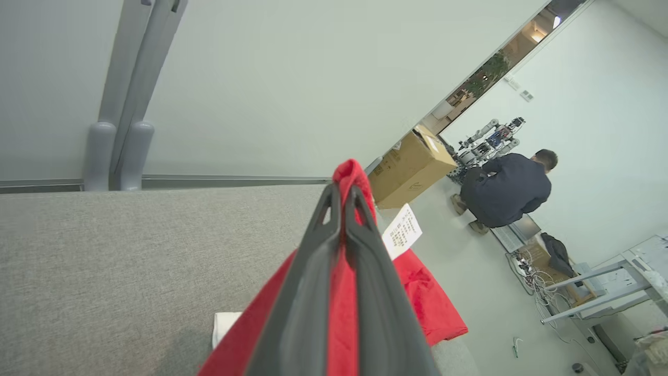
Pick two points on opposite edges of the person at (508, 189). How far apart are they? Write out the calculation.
Real size ≈ 54.6 cm
Endpoints: (495, 157), (520, 218)
Size in pixels = √((520 − 495)² + (218 − 157)²) = 66 px
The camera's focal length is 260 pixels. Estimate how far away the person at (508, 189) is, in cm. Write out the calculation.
Depth = focal length × real size ÷ size in pixels = 260 × 54.6 ÷ 66 = 215.1 cm
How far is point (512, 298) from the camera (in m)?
1.963
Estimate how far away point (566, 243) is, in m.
2.876
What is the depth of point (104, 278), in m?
0.196
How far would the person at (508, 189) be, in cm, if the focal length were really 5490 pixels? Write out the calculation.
Depth = focal length × real size ÷ size in pixels = 5490 × 54.6 ÷ 66 = 4541.7 cm
